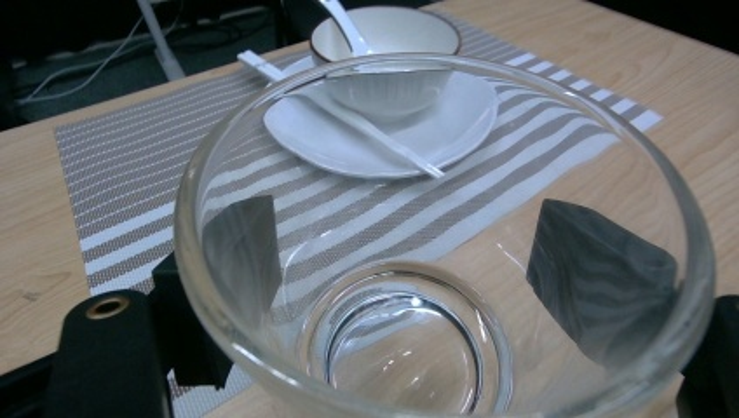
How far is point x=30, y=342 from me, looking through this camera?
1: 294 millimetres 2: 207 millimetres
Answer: 2
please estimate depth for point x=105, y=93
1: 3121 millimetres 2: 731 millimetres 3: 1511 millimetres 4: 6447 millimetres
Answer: 3
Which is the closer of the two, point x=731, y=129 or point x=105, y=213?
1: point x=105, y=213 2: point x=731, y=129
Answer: 1
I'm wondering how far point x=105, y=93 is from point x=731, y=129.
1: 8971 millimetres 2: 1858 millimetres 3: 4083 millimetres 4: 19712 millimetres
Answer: 2
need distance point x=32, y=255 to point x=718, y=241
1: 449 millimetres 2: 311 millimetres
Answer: 1
